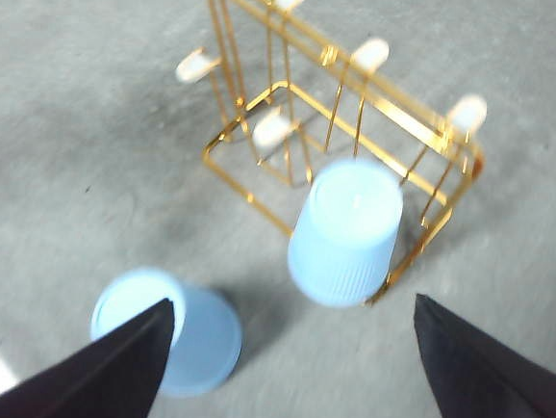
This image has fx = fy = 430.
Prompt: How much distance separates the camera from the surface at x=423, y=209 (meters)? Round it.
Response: Looks like 0.40 meters.

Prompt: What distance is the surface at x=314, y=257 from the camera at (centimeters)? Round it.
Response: I'd estimate 28 centimeters.

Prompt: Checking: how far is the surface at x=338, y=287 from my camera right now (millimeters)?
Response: It's roughly 299 millimeters from the lens.

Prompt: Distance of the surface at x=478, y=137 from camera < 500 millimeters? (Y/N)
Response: Y

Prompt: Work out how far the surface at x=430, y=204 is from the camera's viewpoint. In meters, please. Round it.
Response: Somewhere near 0.41 meters.

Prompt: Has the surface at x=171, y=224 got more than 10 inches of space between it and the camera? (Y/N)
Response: Y

